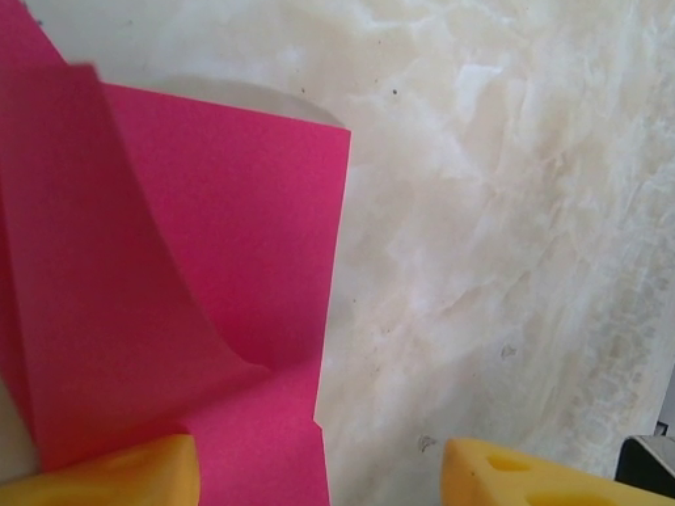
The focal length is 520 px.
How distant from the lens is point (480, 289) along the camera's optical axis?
165 millimetres

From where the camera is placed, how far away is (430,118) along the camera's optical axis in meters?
0.124

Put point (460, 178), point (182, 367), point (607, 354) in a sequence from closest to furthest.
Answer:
1. point (182, 367)
2. point (460, 178)
3. point (607, 354)

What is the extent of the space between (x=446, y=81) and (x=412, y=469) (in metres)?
0.115

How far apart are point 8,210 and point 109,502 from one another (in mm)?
40

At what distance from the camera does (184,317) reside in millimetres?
80

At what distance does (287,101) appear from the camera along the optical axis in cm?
9.1

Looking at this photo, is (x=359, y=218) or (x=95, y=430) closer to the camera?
(x=95, y=430)

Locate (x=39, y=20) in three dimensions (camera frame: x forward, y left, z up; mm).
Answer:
(61, 36, 28)

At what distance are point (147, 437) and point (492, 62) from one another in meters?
0.121

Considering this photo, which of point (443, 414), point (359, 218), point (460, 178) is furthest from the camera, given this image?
point (443, 414)

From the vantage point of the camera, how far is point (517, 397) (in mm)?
214

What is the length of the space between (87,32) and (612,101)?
0.206m

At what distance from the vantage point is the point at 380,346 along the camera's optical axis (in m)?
0.131

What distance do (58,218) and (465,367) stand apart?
13.9cm

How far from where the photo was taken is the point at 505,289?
17.9cm

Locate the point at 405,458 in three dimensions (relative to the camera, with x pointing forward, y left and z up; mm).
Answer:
(155, -21, -62)

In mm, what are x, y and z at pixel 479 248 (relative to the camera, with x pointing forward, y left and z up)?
(157, -42, 1)

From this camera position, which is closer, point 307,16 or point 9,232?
point 9,232

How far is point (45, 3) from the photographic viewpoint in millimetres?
61

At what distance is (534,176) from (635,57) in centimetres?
9.1

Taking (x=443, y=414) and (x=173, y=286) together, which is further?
(x=443, y=414)

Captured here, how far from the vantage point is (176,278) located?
0.253 feet
